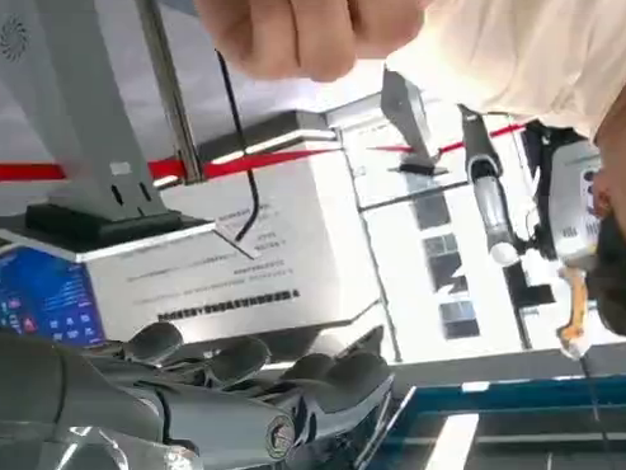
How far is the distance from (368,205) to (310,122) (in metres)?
1.119

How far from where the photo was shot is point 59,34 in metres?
1.162

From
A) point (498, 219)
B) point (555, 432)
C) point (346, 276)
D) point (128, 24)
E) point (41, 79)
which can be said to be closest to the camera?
point (41, 79)

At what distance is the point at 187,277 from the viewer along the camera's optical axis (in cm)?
612.1

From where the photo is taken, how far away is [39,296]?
670.2 centimetres

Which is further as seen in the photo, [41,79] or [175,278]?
[175,278]

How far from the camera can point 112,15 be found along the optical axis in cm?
246.0

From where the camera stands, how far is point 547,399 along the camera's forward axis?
3.894 m

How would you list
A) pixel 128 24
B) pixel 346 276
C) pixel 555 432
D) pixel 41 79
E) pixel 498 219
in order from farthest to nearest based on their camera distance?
pixel 346 276
pixel 555 432
pixel 128 24
pixel 498 219
pixel 41 79

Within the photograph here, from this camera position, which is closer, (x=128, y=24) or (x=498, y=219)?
(x=498, y=219)

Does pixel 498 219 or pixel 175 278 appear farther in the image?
pixel 175 278

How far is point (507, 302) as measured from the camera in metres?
5.714

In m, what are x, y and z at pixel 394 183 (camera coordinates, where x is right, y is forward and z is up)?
(0.833, 6.059, 0.548)

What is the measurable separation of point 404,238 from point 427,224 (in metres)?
0.274

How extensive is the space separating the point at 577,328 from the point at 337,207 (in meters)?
4.045

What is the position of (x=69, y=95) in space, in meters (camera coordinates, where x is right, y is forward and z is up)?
(-0.540, 1.152, 0.310)

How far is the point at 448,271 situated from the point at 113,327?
3.960 metres

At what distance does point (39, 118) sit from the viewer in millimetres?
1175

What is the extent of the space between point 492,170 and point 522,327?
4.205 meters

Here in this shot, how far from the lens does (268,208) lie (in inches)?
224.53

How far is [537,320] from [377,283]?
5.092 ft

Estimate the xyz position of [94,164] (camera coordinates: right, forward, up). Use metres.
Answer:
(-0.485, 1.163, 0.157)

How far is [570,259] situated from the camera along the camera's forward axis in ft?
5.728
